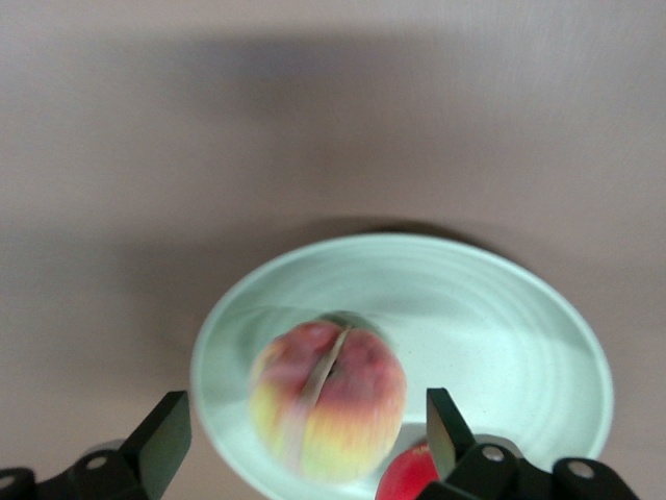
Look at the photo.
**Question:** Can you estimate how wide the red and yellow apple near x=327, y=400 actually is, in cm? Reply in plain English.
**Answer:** From the image, the width of the red and yellow apple near x=327, y=400 is estimated at 7.4 cm.

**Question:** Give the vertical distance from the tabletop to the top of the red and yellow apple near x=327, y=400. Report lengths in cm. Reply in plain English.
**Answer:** The top of the red and yellow apple near x=327, y=400 is 7.3 cm above the tabletop.

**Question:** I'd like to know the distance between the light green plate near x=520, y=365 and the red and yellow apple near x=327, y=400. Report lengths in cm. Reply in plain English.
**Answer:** The Euclidean distance from the light green plate near x=520, y=365 to the red and yellow apple near x=327, y=400 measures 11.5 cm.

